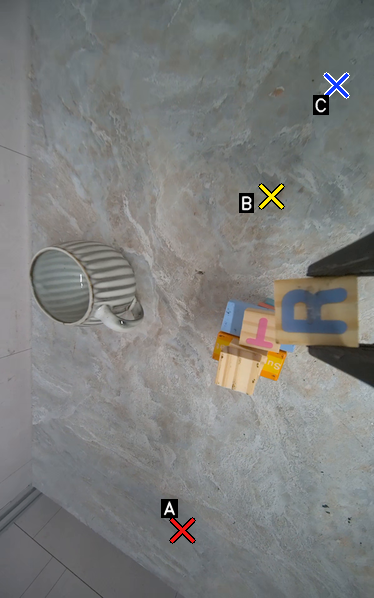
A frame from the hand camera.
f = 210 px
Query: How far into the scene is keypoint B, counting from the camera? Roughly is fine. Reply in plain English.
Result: Looks like 21 centimeters.
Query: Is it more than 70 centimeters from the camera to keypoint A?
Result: no
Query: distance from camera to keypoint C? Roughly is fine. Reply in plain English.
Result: About 18 centimeters.
